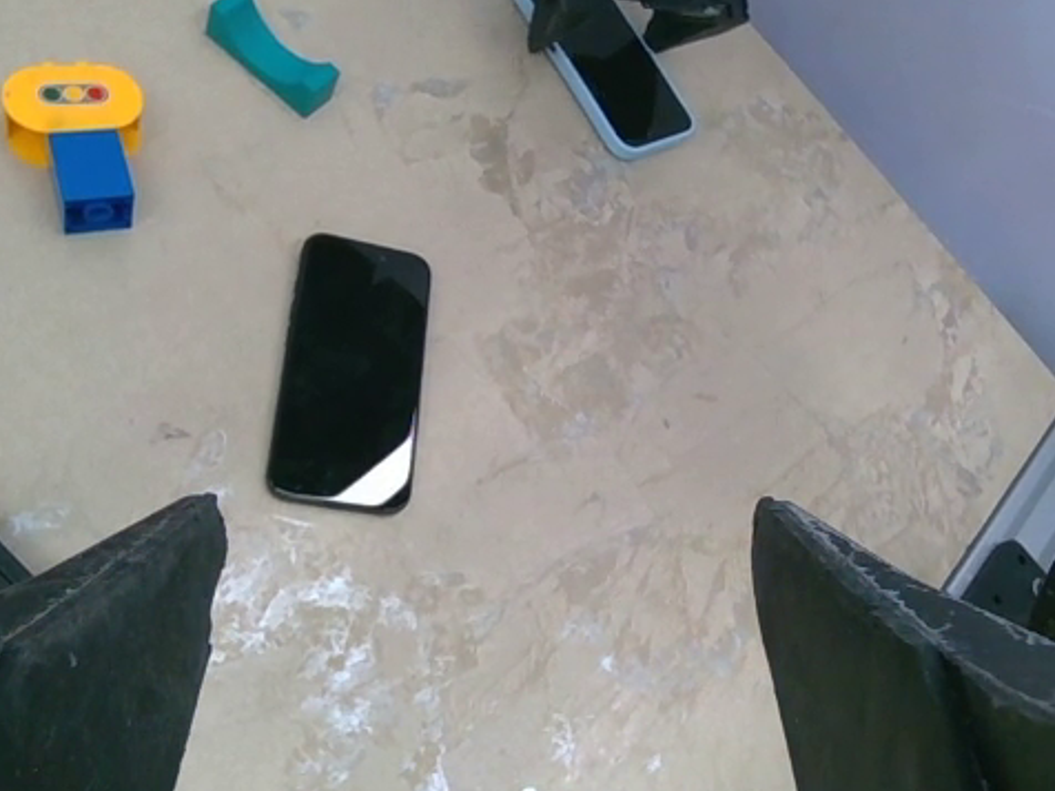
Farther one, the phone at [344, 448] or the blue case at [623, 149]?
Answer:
The blue case.
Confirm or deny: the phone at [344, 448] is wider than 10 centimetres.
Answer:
No.
